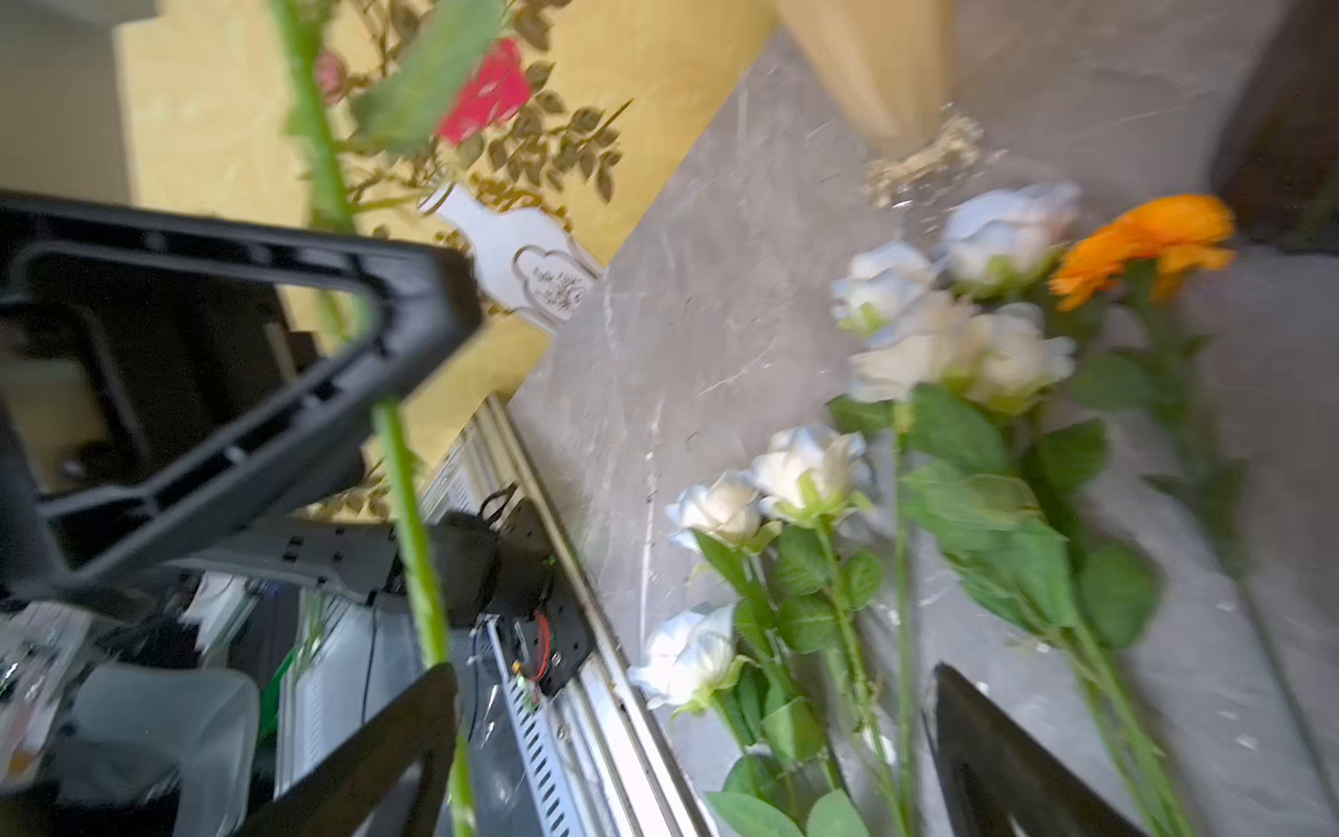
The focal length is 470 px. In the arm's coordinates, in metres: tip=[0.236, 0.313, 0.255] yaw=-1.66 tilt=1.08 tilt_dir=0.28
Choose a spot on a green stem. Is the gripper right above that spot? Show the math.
Green stem: pixel (867, 713)
Spot straight below the gripper: (925, 696)
Gap right in the image: about -0.026 m
Gap up in the image: about -0.008 m
Image right, in the arm's axes = (cos(yaw), sin(yaw)) = (cos(-1.66), sin(-1.66)) = (-0.089, -0.996)
Image up, in the arm's axes = (-sin(yaw), cos(yaw)) = (0.996, -0.089)
Move = gap right * image right + gap up * image up = -0.026 * (-0.089, -0.996) + (-0.008) * (0.996, -0.089) = (-0.006, 0.027) m
New position = tip + move = (0.236, 0.313) + (-0.006, 0.027) = (0.230, 0.340) m
Length of the move = sqrt((-0.006)^2 + 0.027^2) = 0.028 m
Lined up (within 0.02 m)? 0.028 >= 0.02, so no
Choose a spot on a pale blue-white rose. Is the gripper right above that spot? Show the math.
Pale blue-white rose: pixel (1006, 231)
Spot straight below the gripper: (925, 696)
Gap right in the image: about 0.109 m
Gap up in the image: about 0.230 m
Image right, in the arm's axes = (cos(yaw), sin(yaw)) = (cos(-1.66), sin(-1.66)) = (-0.089, -0.996)
Image up, in the arm's axes = (-sin(yaw), cos(yaw)) = (0.996, -0.089)
Move = gap right * image right + gap up * image up = 0.109 * (-0.089, -0.996) + 0.230 * (0.996, -0.089) = (0.219, -0.129) m
New position = tip + move = (0.236, 0.313) + (0.219, -0.129) = (0.455, 0.184) m
Length of the move = sqrt(0.219^2 + (-0.129)^2) = 0.254 m
Lined up (within 0.02 m)? 0.254 >= 0.02, so no
